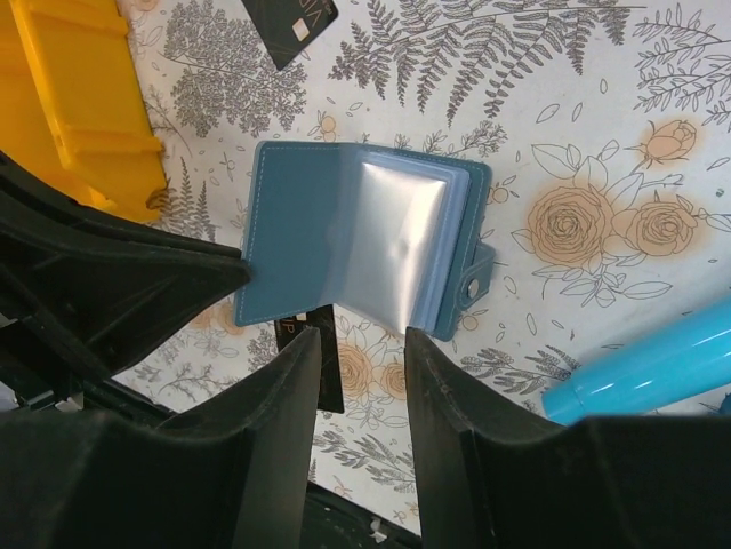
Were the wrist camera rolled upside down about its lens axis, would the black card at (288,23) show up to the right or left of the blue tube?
Right
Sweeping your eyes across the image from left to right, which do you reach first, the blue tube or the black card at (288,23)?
The black card
